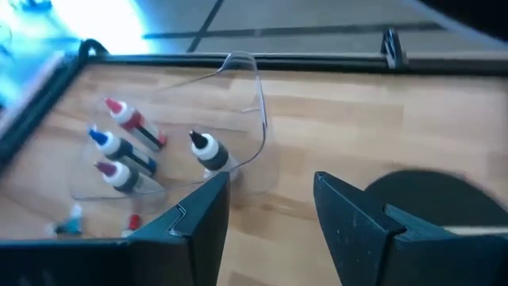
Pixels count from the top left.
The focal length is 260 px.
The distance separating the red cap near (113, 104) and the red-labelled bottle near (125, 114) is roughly 2.1 centimeters.
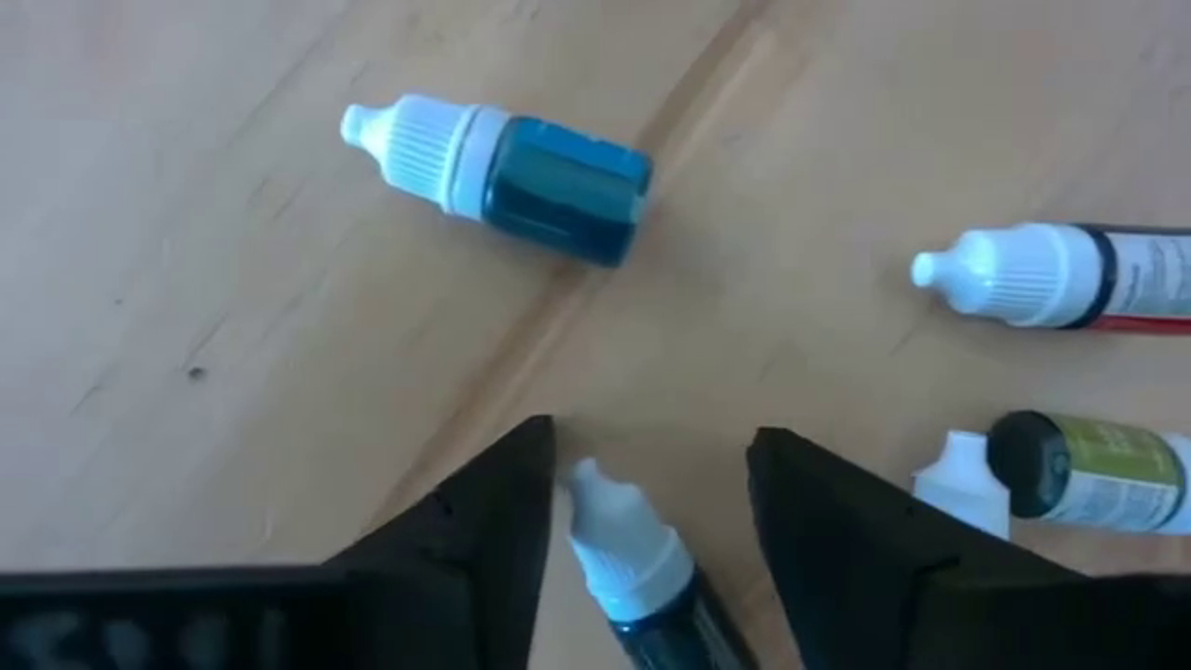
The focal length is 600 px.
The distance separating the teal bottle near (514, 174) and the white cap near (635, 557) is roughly 6.2 centimeters.
